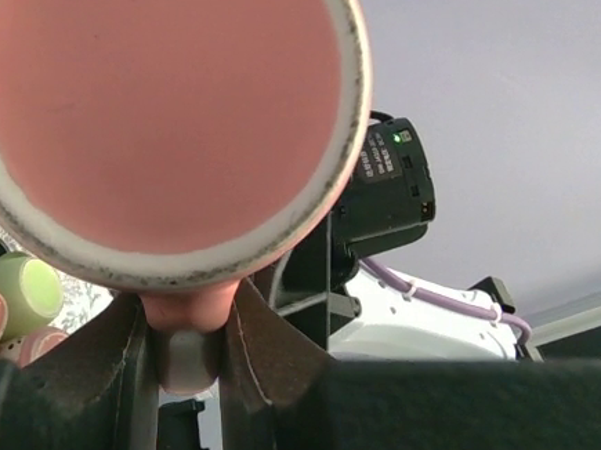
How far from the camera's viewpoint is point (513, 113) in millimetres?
770

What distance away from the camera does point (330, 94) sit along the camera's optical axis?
0.271ft

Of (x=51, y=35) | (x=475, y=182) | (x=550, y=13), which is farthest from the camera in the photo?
(x=475, y=182)

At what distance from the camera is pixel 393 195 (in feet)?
0.975

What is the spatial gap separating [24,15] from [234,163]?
34 mm

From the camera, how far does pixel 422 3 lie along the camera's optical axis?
70.5 cm

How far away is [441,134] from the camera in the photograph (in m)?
0.775

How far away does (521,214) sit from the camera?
837mm

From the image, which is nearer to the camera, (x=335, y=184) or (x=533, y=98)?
(x=335, y=184)

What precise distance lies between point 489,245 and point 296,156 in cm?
81.6

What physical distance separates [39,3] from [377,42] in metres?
0.689

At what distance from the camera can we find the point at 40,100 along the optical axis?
0.074 metres

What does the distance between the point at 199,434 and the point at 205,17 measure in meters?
0.539

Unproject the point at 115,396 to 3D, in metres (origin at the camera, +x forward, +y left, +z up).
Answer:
(0.065, 0.021, -0.019)

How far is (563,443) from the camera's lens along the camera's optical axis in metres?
0.034

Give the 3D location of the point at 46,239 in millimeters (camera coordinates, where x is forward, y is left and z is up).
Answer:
(77, 35, -2)

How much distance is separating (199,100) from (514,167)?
30.74 inches

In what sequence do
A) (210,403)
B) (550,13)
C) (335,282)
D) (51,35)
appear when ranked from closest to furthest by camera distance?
(51,35) < (335,282) < (210,403) < (550,13)

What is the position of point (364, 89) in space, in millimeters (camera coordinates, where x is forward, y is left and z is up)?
(84, -8, 19)

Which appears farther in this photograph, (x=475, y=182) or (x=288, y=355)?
(x=475, y=182)

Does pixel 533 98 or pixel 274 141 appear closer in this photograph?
pixel 274 141

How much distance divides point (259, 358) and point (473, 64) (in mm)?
720

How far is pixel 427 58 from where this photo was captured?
734 millimetres
